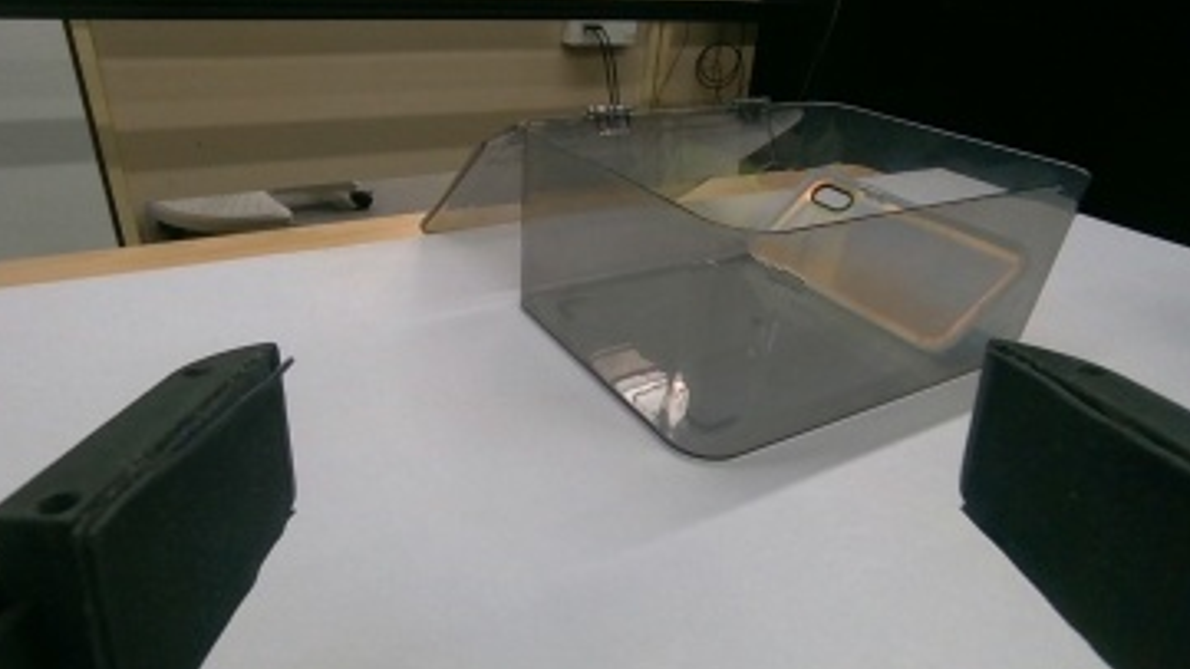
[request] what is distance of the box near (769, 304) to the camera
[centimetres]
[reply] 25 cm.
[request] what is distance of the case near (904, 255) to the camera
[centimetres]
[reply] 28 cm.
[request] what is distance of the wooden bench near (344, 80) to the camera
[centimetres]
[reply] 139 cm.
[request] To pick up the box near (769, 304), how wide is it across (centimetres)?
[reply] 26 cm.
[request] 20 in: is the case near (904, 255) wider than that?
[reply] No.
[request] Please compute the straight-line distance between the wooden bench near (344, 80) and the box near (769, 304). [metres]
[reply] 1.32 m.
